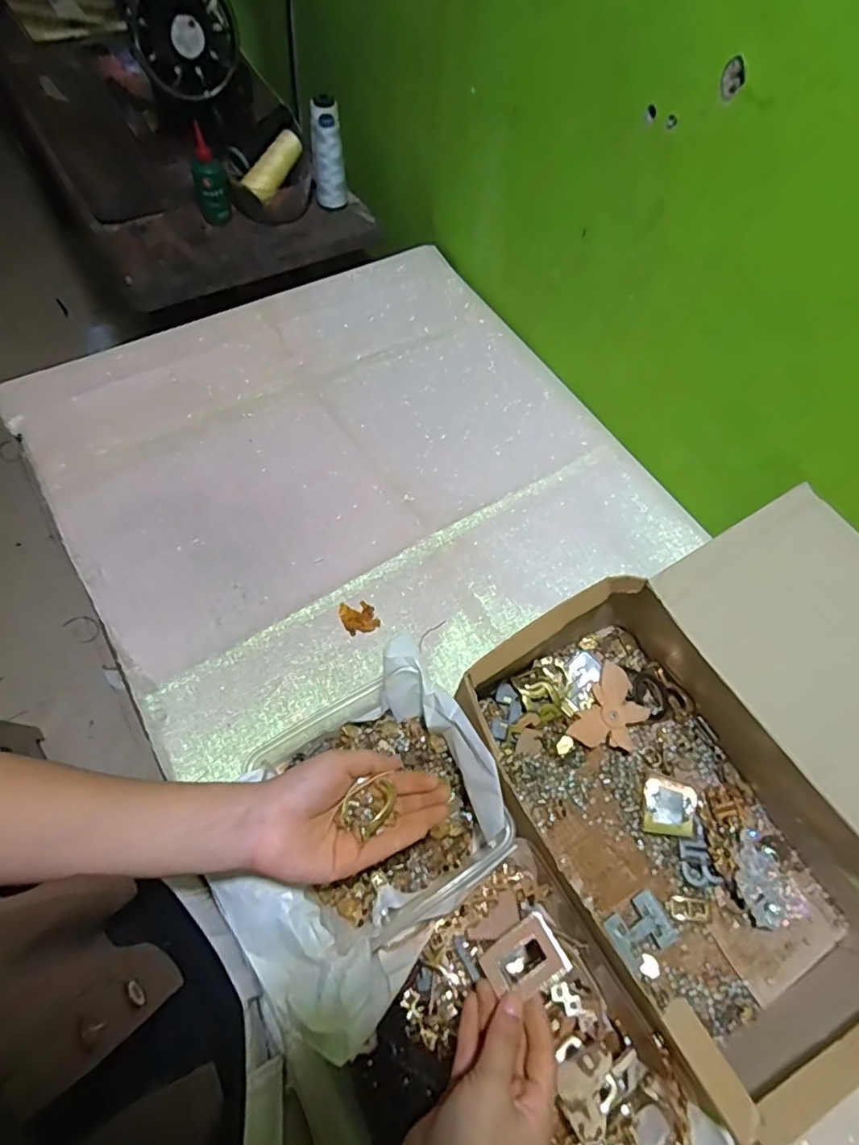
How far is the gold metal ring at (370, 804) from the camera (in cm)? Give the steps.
Edge pixels: (389, 775), (342, 829)
Real size: about 4.9 cm
Size in pixels = sqrt((389 - 342)^2 + (829 - 775)^2) = 72 px
Focal length: about 560 px
Depth = focal length * real size / size in pixels = 560 * 4.9 / 72 = 38.1 cm
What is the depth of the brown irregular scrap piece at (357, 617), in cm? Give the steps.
Edge pixels: (339, 619), (379, 619)
Real size: about 4.0 cm
Size in pixels = 379 - 339 = 40 px
Depth = focal length * real size / size in pixels = 560 * 4.0 / 40 = 56.0 cm
